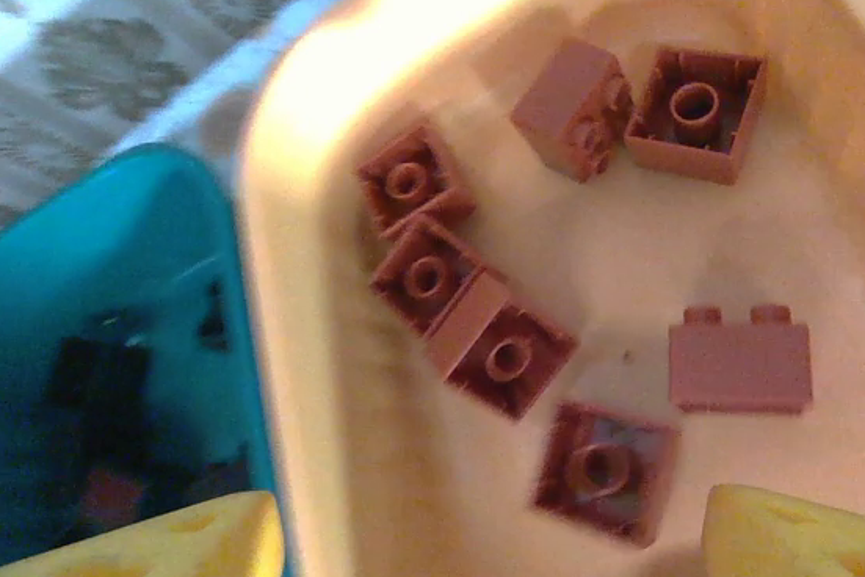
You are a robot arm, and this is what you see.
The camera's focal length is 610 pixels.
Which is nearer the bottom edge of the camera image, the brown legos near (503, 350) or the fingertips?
The fingertips are closer to the bottom edge than the brown legos near (503, 350).
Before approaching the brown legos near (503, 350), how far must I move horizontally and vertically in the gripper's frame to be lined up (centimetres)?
Move 0.5 cm right and 2.3 cm down.
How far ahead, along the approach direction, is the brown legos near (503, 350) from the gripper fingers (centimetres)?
8.8 cm from the fingertips.
